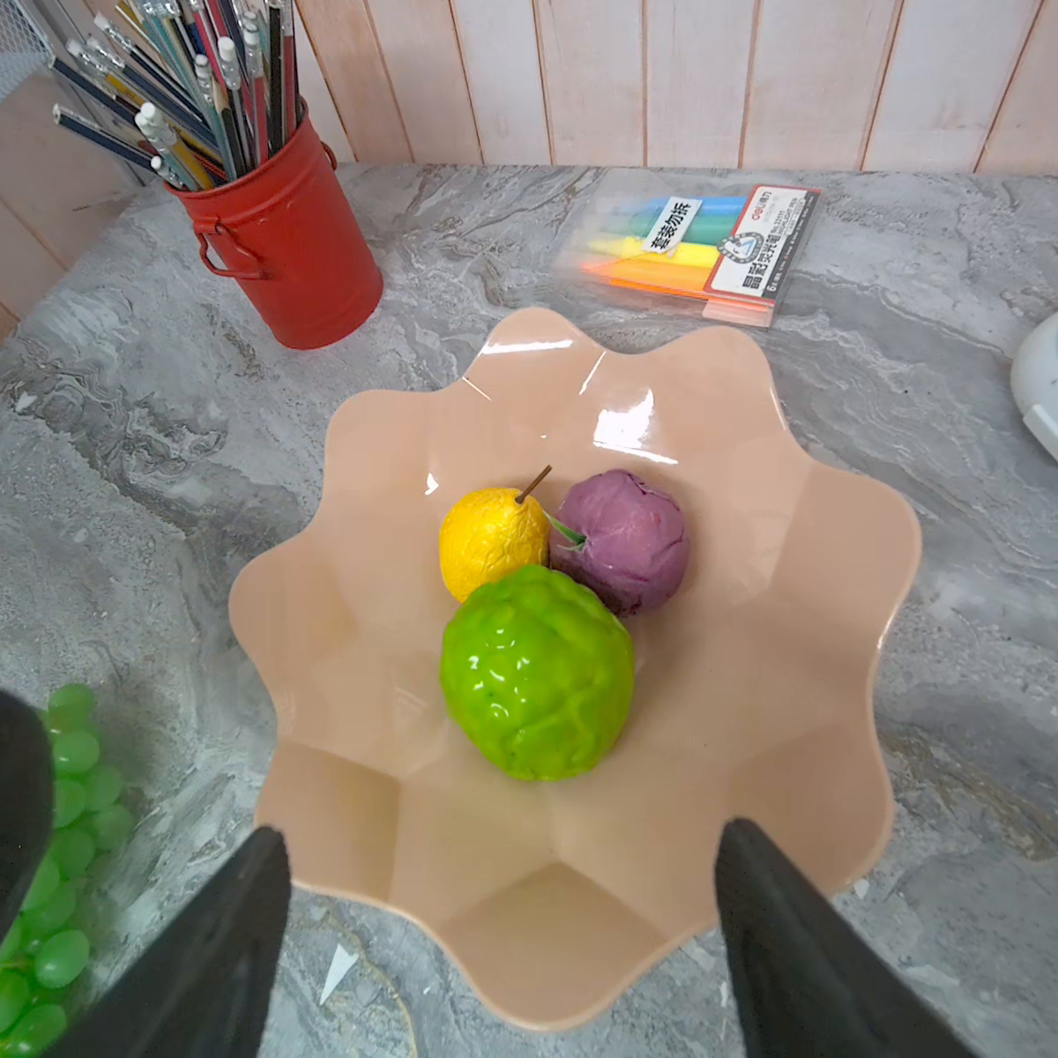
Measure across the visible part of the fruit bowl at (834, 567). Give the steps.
Physical size: about 23.8 cm
Edges: (255, 819), (893, 490)
Size in the image = sqrt((893 - 255)^2 + (819 - 490)^2) = 718 px
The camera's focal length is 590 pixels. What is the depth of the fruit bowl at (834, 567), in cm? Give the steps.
Depth = focal length * physical size / size in the image = 590 * 23.8 / 718 = 19.6 cm
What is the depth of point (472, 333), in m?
0.391
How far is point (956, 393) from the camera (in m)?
0.285
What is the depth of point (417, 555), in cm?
29.3
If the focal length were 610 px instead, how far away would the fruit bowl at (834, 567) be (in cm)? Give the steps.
Depth = focal length * physical size / size in the image = 610 * 23.8 / 718 = 20.2 cm
